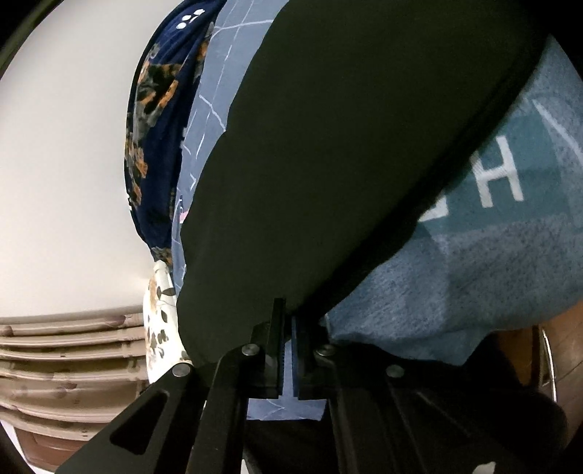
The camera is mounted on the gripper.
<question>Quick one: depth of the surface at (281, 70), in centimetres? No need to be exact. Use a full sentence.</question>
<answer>Relative to the camera, the surface at (281, 70) sits at a depth of 10 centimetres.</answer>
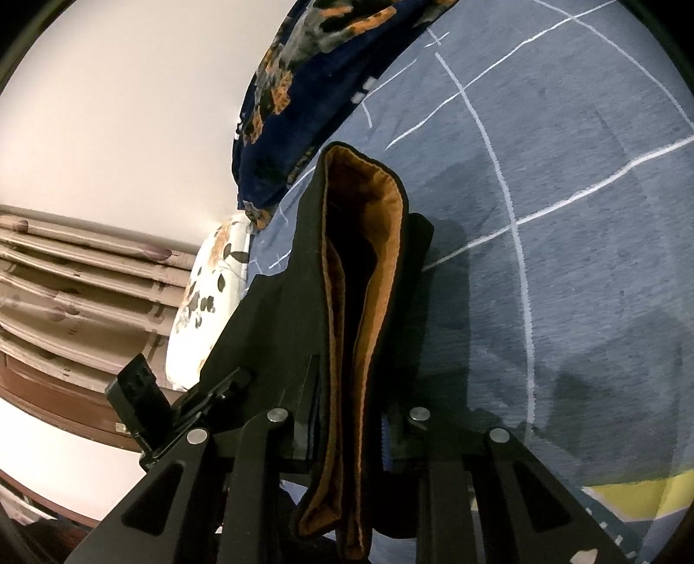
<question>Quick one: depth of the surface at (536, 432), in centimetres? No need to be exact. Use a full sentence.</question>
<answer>Relative to the camera, the surface at (536, 432) sits at a depth of 7 centimetres.</answer>
